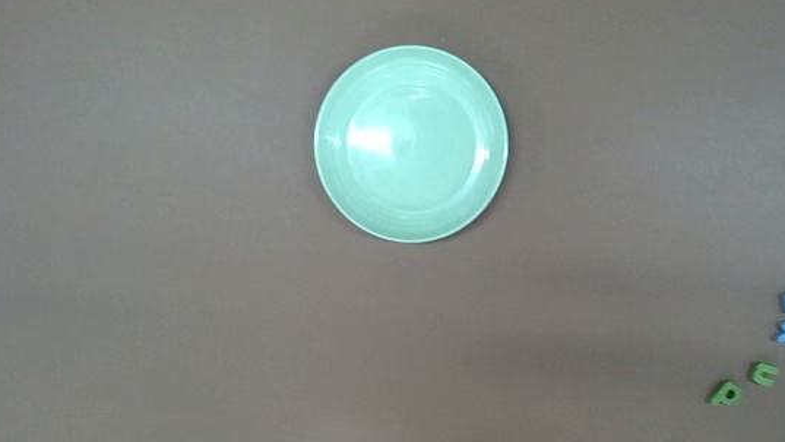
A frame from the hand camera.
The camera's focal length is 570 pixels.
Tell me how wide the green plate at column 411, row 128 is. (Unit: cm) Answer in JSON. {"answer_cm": 19.9}
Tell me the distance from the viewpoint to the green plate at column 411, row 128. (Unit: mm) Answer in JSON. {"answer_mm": 603}
